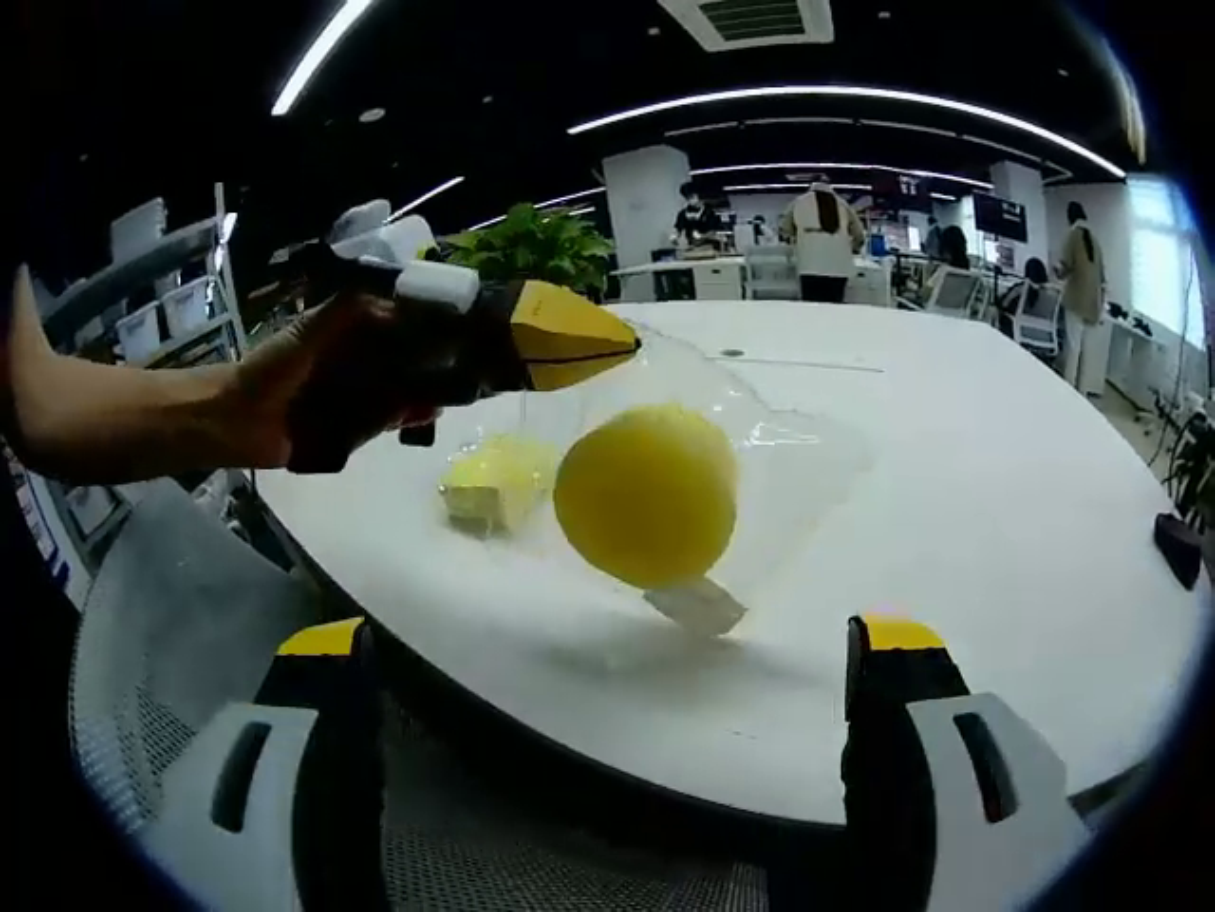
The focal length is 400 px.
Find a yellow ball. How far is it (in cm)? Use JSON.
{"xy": [646, 493], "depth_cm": 14.6}
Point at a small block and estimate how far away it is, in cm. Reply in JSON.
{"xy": [492, 487], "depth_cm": 30.0}
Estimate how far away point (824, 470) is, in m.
0.311
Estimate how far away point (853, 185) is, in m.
4.311
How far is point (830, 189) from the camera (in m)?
1.922
